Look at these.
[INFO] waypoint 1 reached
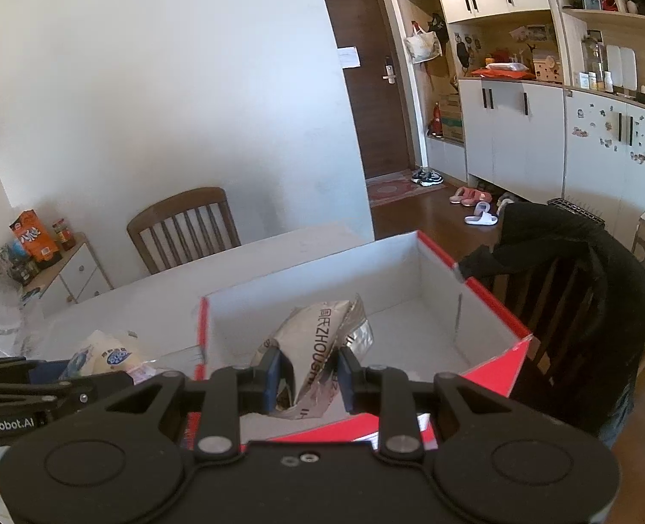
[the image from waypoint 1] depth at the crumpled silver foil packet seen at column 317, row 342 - 0.14 m.
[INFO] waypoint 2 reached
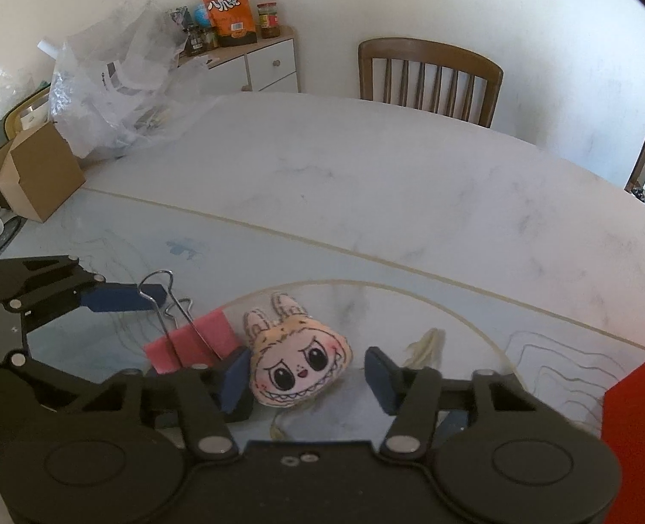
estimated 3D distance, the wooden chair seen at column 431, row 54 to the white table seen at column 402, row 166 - 0.77 m.
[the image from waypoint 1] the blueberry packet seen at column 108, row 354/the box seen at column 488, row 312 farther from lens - The box.
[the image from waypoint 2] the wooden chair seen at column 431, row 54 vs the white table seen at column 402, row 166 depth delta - 0.48 m.
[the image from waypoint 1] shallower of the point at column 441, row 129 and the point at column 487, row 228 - The point at column 487, row 228.
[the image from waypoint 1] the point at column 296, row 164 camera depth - 1.29 m.
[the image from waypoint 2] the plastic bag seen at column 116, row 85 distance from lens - 0.40 m.
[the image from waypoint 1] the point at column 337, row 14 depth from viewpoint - 2.24 m.
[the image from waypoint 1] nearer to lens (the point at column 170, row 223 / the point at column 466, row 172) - The point at column 170, row 223.
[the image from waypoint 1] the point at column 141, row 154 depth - 1.09 m.
